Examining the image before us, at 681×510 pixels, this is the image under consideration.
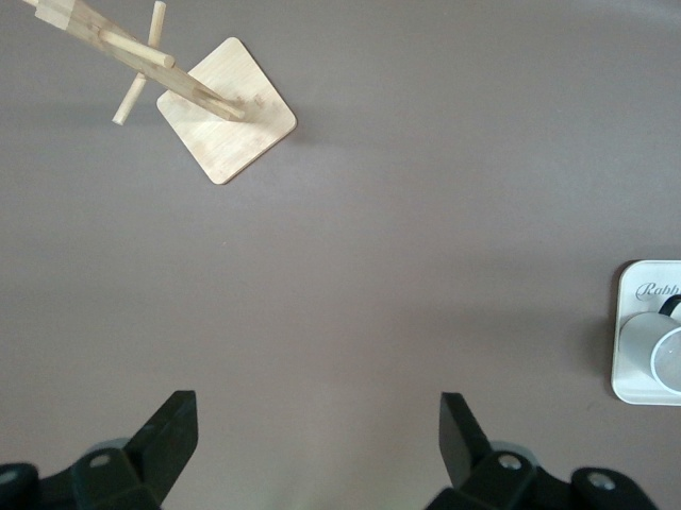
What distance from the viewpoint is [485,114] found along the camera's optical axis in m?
0.59

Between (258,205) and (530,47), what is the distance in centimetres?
45.4

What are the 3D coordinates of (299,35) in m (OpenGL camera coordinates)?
(-0.065, 0.328, -0.599)

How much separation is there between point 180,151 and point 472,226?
1.516 feet

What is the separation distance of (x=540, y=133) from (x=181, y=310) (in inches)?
24.13

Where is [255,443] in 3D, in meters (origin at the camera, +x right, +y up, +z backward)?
(-0.148, -0.309, -0.689)

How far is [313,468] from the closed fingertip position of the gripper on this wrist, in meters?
0.60

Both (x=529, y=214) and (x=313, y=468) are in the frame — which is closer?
(x=529, y=214)

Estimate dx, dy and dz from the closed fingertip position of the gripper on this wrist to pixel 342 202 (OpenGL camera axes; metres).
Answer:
(0.008, 0.149, -0.461)

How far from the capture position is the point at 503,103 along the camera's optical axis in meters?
0.59

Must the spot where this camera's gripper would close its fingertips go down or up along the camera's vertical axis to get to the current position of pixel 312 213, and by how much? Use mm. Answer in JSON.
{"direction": "up", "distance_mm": 133}

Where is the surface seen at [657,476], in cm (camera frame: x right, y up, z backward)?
(48.8, -33.9, -63.9)

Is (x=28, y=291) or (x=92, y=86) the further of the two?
(x=28, y=291)

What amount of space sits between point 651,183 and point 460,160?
0.27 metres

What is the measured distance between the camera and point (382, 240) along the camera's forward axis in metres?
0.63

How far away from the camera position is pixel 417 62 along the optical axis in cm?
59.1

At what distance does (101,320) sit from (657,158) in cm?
89.0

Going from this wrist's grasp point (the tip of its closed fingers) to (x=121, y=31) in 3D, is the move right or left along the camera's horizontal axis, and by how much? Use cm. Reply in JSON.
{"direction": "left", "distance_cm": 16.5}

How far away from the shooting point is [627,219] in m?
0.59

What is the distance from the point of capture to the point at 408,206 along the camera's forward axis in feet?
2.03

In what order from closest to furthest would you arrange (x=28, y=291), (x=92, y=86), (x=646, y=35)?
1. (x=646, y=35)
2. (x=92, y=86)
3. (x=28, y=291)

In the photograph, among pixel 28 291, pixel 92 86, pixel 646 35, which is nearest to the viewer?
pixel 646 35

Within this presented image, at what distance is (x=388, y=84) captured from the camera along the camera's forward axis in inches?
23.54

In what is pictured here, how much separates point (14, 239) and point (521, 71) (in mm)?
838

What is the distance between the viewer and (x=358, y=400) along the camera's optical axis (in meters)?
0.66

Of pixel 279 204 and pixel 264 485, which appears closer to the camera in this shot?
pixel 279 204

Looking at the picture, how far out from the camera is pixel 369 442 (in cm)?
67.1
